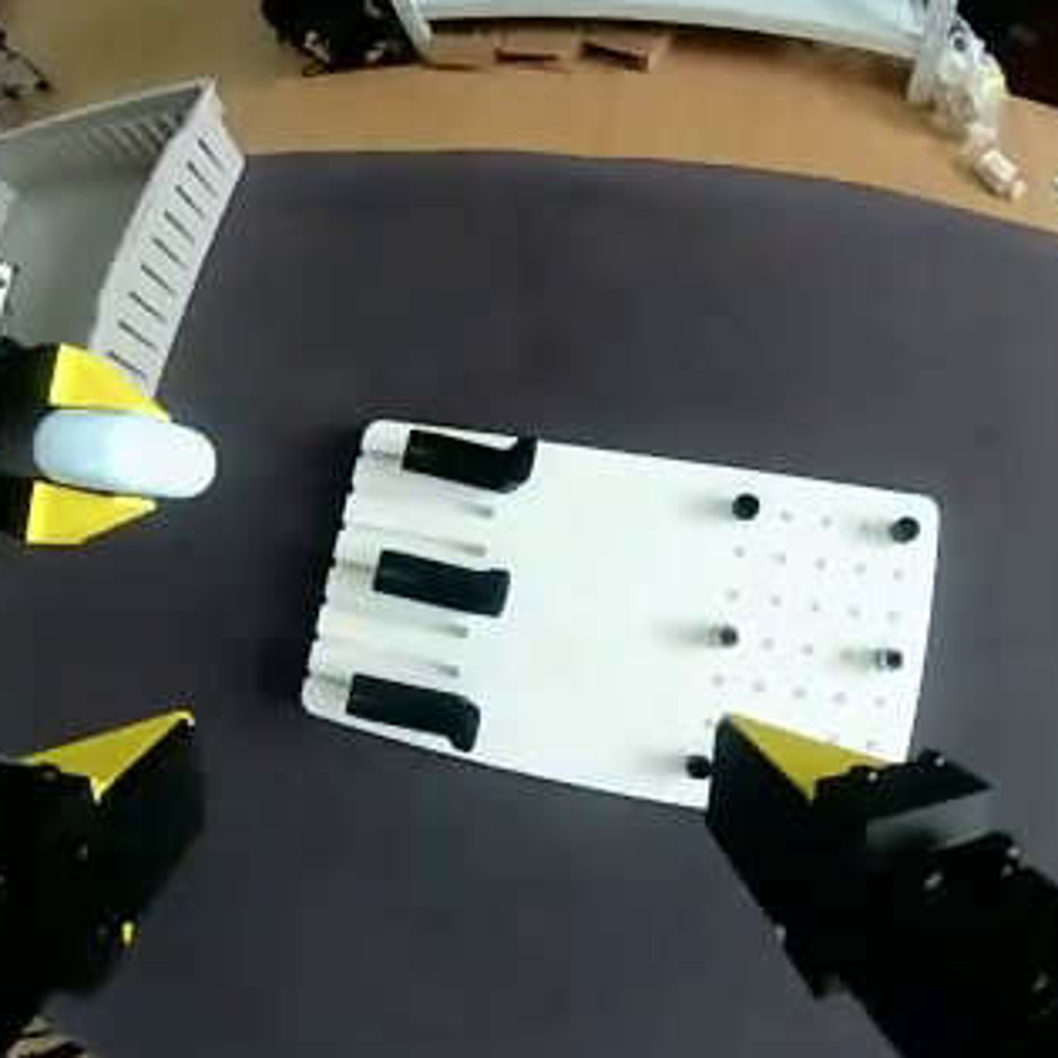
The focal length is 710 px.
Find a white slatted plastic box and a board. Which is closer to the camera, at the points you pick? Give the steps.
White slatted plastic box: at (65, 240), depth ~ 52.0 cm
Board: at (619, 643), depth ~ 31.7 cm
Compare the depths: 31.7 < 52.0
Closer: board
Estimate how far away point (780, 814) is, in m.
0.081
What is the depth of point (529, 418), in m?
0.365
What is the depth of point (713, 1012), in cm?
26.0
